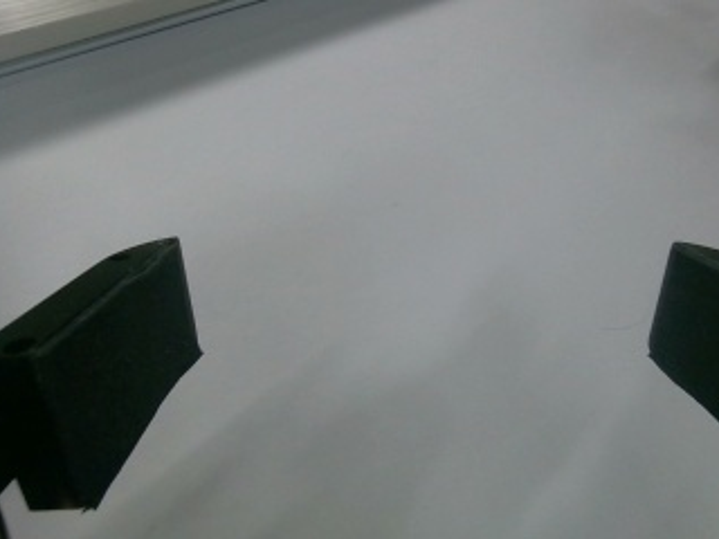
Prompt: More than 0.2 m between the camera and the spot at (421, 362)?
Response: no

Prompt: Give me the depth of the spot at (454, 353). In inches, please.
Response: about 5.5 in

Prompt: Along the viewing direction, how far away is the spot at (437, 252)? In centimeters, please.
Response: about 16.2 cm

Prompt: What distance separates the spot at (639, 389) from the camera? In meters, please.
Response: about 0.138 m

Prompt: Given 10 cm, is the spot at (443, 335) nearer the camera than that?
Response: no

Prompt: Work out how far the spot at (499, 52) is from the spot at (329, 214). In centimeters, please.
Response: about 14.0 cm

